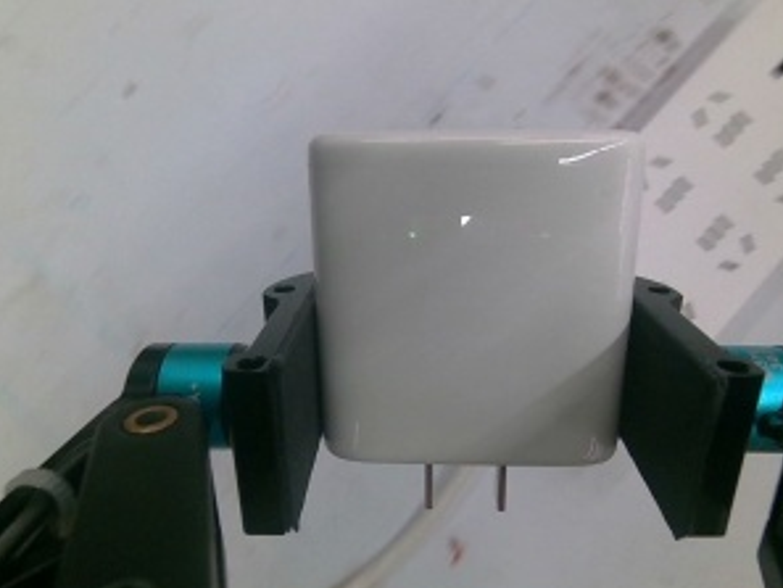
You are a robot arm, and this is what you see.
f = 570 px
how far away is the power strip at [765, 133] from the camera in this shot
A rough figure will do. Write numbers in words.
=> Twenty-seven centimetres
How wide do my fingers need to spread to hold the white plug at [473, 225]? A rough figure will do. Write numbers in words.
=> Five centimetres
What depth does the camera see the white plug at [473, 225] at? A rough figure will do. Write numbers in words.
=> Eight centimetres
